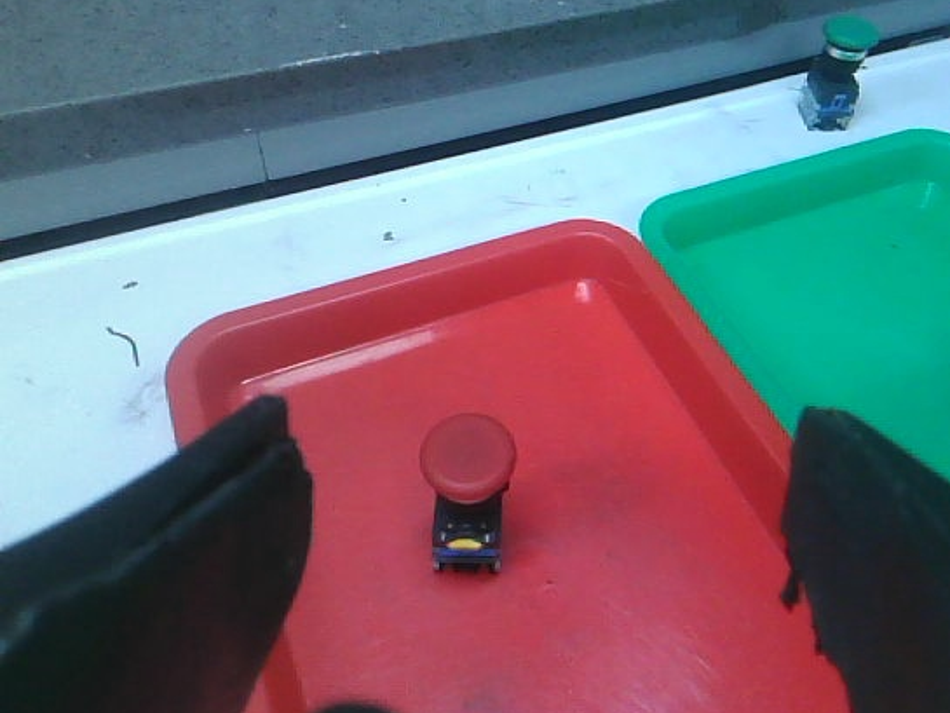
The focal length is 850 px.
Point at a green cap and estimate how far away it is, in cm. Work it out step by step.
Location: (849, 33)
Edge pixels: (825, 33), (877, 33)
Size in the image = 877 - 825 = 52 px
True size ≈ 3.7 cm
Distance from the camera = focal length * true size / size in the image = 850 * 3.7 / 52 = 60.5 cm
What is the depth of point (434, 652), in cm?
35.7
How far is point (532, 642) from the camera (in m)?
0.36
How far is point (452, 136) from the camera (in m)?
0.60
